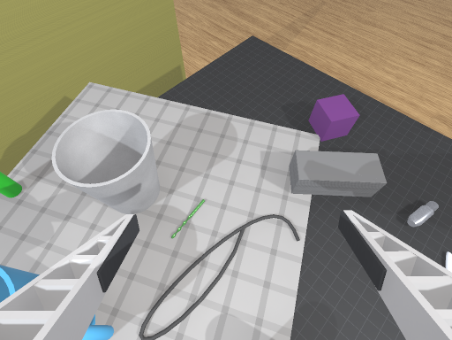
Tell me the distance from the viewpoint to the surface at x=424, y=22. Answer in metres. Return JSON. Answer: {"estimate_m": 1.621}
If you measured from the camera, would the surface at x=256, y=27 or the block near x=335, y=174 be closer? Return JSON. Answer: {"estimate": "block near x=335, y=174"}
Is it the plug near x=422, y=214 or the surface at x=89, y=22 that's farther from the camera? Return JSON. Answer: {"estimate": "surface at x=89, y=22"}
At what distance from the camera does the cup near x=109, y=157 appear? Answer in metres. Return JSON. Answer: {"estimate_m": 0.287}
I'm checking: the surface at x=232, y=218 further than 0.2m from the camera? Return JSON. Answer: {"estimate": true}
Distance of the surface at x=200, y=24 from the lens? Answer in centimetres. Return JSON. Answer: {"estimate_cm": 160.9}
